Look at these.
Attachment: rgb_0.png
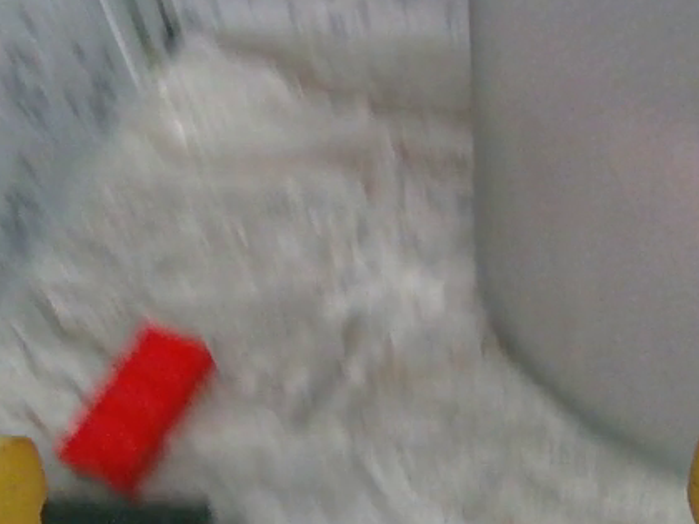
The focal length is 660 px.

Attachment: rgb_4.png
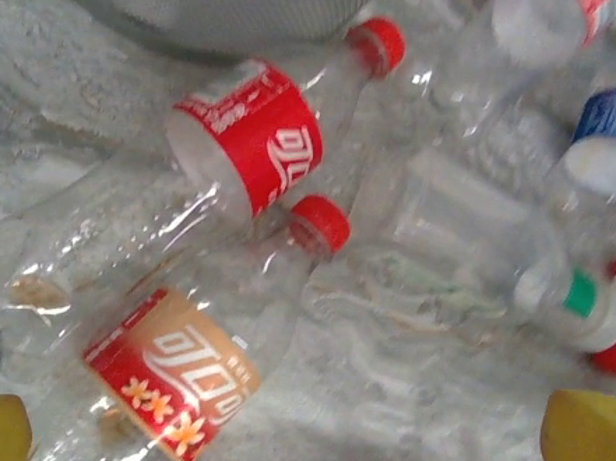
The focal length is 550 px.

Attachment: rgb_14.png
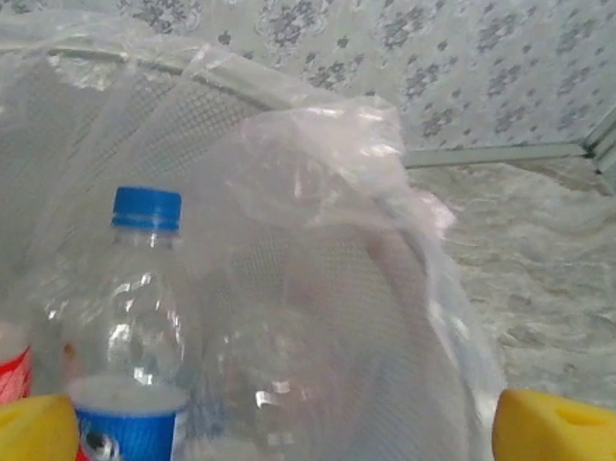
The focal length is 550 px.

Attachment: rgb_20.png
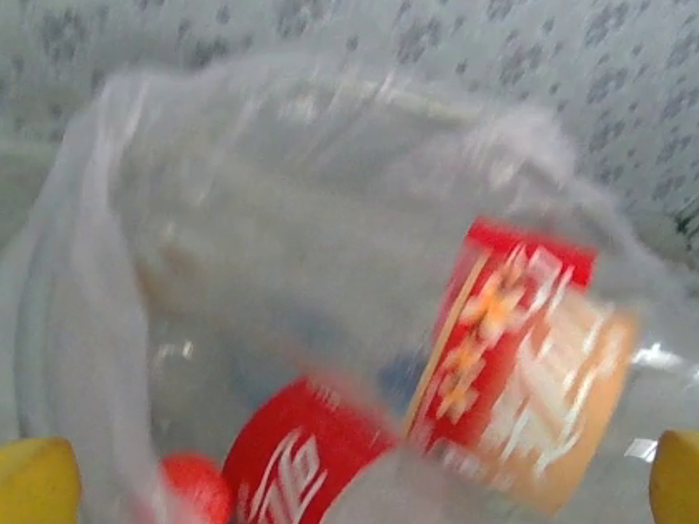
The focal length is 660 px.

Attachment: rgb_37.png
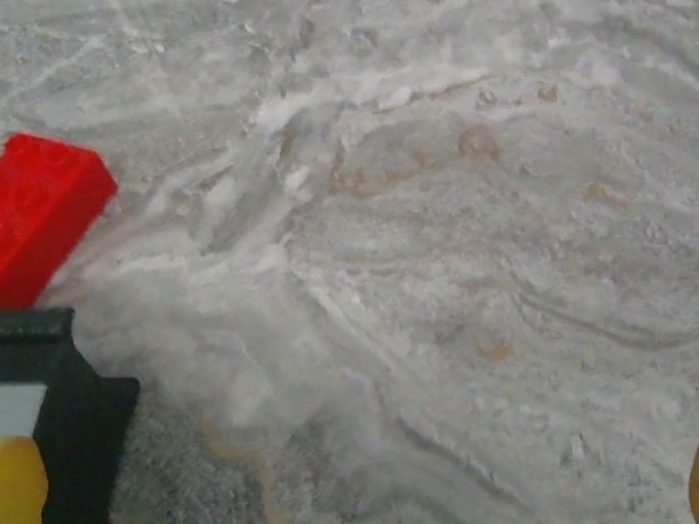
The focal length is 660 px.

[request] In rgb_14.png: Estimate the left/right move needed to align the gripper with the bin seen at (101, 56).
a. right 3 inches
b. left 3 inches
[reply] b
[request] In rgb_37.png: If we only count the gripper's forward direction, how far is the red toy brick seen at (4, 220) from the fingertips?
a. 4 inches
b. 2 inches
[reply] a
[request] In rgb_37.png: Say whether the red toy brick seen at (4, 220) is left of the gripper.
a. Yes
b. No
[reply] a
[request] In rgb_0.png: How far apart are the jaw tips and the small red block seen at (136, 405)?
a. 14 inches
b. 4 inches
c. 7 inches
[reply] c
